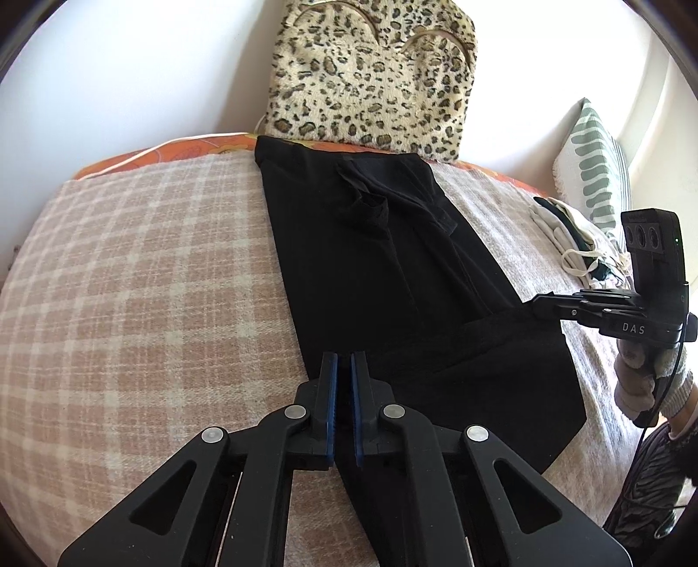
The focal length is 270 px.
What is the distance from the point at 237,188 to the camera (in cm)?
24.9

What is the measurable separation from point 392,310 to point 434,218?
124mm

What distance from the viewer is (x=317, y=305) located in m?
0.172

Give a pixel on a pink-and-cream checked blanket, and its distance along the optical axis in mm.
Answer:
(144, 279), 161 mm

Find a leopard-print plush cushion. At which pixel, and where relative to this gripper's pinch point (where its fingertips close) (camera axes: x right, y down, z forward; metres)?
[371, 74], offset (0.044, -0.378, 0.199)

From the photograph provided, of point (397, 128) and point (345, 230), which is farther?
point (397, 128)

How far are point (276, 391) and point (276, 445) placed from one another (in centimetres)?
8.0

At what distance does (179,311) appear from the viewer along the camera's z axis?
15.4 centimetres

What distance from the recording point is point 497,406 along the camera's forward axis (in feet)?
0.492

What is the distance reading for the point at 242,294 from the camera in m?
0.173

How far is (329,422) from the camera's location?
0.075 m

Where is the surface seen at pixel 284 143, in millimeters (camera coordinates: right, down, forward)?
(-75, -184, 299)

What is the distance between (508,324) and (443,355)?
76 millimetres

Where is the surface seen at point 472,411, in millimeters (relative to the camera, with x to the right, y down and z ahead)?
(82, 78, 146)

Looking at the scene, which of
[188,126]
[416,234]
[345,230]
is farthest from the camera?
[188,126]

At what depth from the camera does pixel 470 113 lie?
1.605 ft

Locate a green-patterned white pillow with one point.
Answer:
(593, 170)

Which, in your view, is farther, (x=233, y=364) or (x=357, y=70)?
(x=357, y=70)

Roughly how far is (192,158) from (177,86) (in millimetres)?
202

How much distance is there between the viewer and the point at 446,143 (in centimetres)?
42.2
